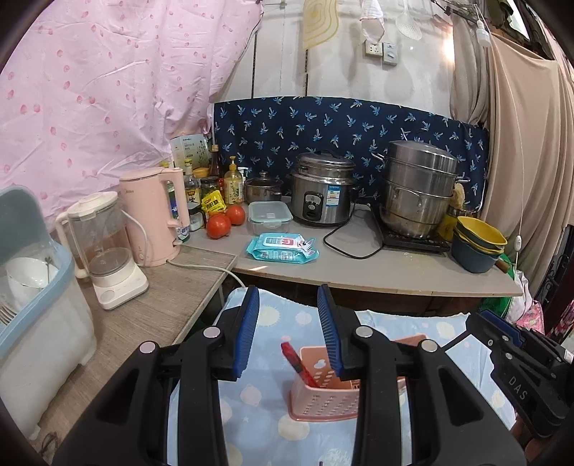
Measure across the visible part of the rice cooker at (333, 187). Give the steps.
True size ~ 23.8 cm
Opposite edges: (293, 186), (355, 189)
Apparent size = sqrt((355 - 293)**2 + (189 - 186)**2) = 62 px
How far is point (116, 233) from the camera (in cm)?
39.3
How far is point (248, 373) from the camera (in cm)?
32.3
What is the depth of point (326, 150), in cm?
97.0
